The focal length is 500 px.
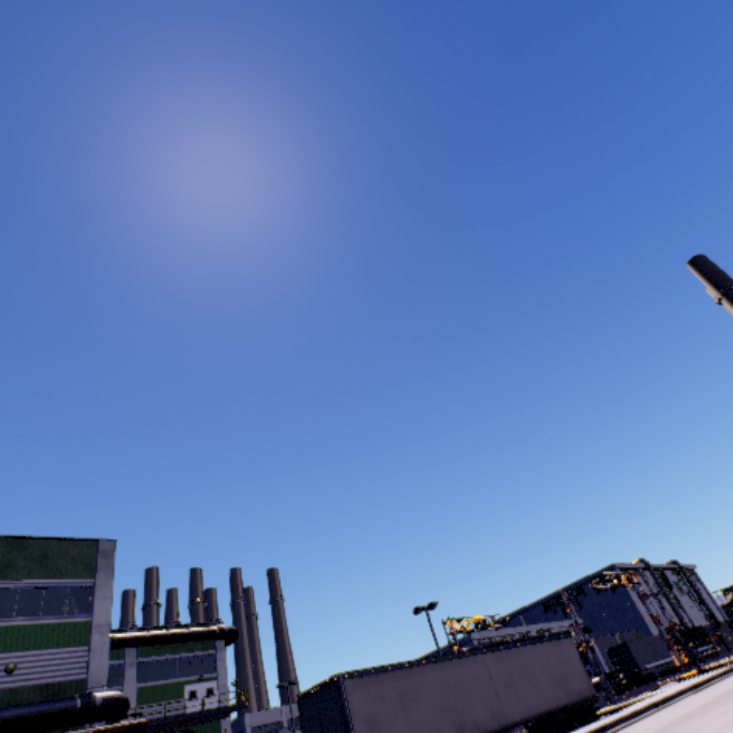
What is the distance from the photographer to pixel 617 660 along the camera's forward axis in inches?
2145

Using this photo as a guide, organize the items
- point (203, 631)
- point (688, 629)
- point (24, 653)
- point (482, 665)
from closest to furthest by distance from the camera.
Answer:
point (482, 665), point (24, 653), point (203, 631), point (688, 629)

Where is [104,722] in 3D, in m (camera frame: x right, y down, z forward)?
(-12.61, 17.07, 24.43)

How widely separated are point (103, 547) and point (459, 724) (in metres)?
21.5

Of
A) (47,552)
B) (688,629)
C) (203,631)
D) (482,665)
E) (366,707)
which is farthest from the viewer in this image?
(688,629)

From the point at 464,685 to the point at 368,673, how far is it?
4823 millimetres

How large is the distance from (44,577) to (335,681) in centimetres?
1862

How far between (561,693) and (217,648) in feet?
110

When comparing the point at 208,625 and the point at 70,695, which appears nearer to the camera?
the point at 70,695

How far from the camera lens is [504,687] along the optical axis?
70.0 feet

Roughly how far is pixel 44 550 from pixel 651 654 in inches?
2398

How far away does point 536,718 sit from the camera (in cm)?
2137

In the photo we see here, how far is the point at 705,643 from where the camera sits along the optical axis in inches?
2668

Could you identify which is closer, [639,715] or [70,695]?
[639,715]

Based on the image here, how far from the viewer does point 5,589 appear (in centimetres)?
2521

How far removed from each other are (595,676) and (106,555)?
1318 inches

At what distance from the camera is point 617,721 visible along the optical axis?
718 inches

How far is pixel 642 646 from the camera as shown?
184 feet

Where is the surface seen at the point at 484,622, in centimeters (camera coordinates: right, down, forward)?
(1061, 2305, 4598)

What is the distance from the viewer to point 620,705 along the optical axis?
30048 millimetres

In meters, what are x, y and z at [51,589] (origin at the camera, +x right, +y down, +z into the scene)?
(-16.63, 11.72, 26.52)

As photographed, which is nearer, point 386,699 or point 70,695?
point 386,699

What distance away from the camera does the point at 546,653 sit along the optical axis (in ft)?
80.0
